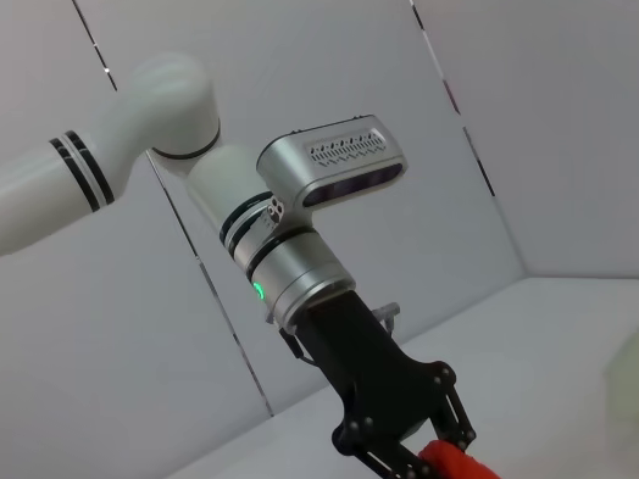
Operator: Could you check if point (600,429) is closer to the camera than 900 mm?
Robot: yes
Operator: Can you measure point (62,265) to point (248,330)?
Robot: 237 mm
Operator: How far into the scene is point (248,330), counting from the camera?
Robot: 943 mm
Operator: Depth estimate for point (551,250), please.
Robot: 948 mm
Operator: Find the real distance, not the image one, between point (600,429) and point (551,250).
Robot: 432 mm
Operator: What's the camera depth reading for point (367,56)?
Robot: 966 mm
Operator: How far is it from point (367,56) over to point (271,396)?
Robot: 460 mm
